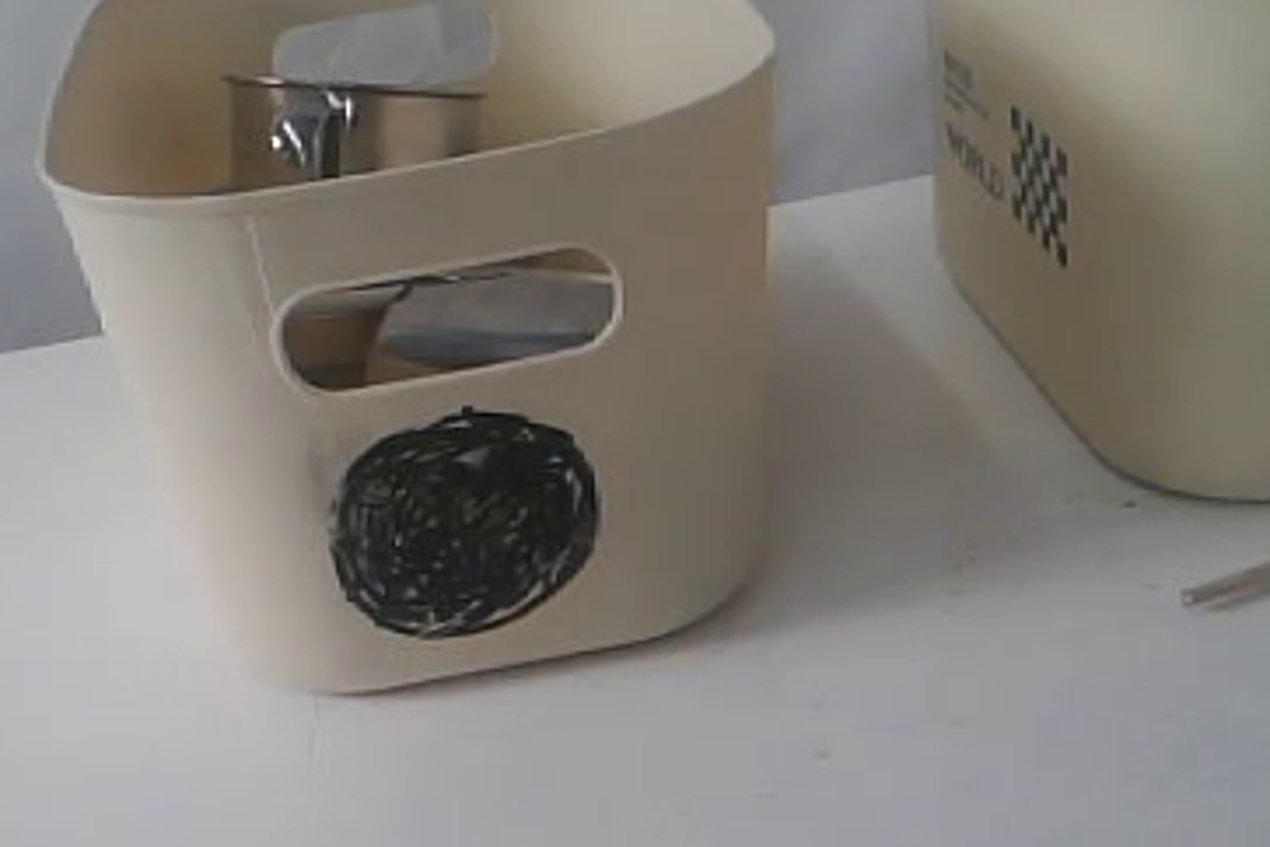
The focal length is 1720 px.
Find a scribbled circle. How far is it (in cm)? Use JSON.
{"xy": [467, 512], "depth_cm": 43.3}
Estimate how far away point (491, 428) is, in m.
0.419
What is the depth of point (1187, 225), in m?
0.443
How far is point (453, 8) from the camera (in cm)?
63.4
